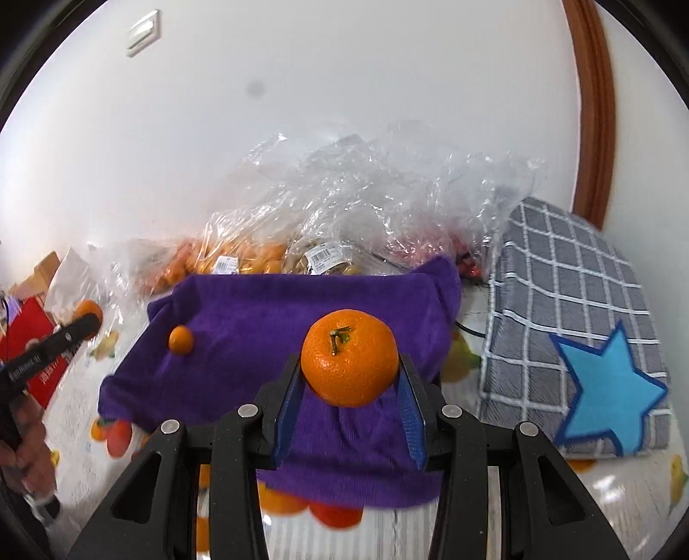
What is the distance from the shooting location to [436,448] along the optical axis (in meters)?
0.07

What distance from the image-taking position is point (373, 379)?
0.10 metres

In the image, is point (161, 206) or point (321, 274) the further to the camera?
point (161, 206)

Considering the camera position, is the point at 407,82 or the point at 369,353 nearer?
the point at 369,353

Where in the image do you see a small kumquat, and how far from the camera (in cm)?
(181, 340), 25.3 cm

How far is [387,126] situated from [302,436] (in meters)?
0.41

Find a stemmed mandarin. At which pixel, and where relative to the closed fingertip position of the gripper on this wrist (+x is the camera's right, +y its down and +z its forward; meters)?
[349,362], offset (-0.001, -0.011, -0.032)

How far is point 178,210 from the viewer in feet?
1.41

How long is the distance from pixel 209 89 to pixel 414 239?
0.41m

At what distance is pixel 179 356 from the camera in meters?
0.26

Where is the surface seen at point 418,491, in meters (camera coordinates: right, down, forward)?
(0.043, 0.123, 0.127)

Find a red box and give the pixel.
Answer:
(32, 322)

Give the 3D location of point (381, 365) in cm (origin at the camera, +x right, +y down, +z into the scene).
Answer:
(1.3, 2.8, 10.0)

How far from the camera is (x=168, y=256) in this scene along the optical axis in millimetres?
380

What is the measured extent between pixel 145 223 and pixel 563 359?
731mm

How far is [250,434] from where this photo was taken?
2.73 inches

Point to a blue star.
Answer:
[609,393]

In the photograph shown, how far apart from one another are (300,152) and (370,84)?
5.98 inches

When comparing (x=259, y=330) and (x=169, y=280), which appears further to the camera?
(x=169, y=280)

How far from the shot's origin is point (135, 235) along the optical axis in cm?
46.4

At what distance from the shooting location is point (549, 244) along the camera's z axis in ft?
0.81
